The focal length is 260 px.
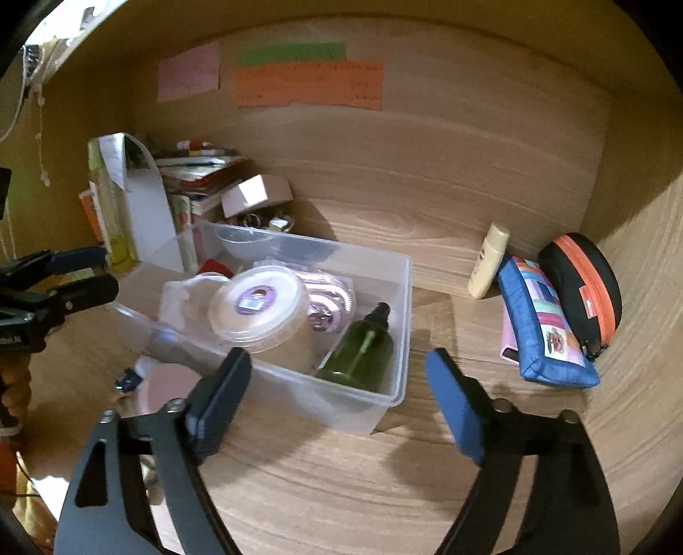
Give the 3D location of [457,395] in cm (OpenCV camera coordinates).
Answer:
(4.0, 3.7, 7.6)

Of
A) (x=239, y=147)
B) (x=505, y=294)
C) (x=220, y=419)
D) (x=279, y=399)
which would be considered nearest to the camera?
(x=220, y=419)

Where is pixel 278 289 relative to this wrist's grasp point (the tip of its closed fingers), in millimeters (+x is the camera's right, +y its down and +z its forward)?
(-40, -33, 39)

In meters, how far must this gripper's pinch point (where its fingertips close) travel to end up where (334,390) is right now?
0.026

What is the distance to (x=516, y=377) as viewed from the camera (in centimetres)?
22.3

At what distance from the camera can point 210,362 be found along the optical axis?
0.170 m

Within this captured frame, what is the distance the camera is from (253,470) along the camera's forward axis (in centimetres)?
15.2

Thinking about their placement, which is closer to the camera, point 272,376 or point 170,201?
point 272,376

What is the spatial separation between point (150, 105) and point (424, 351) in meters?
0.585

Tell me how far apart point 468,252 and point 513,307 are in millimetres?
120

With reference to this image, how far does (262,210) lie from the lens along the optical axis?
0.330 meters

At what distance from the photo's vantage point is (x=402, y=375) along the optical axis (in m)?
0.149

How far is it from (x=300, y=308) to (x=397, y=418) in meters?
0.127

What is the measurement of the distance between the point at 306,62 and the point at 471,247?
1.092 ft

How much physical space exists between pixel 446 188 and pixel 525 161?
118 mm

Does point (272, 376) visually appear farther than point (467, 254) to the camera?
No

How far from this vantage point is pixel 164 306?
0.536 ft

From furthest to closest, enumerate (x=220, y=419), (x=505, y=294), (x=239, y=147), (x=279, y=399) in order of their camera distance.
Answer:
(x=239, y=147) > (x=505, y=294) > (x=279, y=399) > (x=220, y=419)

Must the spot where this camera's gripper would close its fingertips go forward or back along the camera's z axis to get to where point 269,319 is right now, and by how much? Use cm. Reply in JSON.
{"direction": "forward", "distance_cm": 1.9}

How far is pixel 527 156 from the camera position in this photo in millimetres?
237

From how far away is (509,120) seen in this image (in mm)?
221

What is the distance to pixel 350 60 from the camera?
0.233m

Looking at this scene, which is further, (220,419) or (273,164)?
(273,164)

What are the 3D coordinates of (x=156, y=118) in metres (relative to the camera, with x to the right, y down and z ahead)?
(-0.325, -0.298, 0.320)

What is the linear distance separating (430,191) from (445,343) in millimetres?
188

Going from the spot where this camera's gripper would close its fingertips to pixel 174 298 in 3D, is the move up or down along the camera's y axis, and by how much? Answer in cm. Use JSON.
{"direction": "up", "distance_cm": 2.6}

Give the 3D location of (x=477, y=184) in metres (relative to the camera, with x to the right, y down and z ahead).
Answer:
(0.177, -0.126, 0.283)
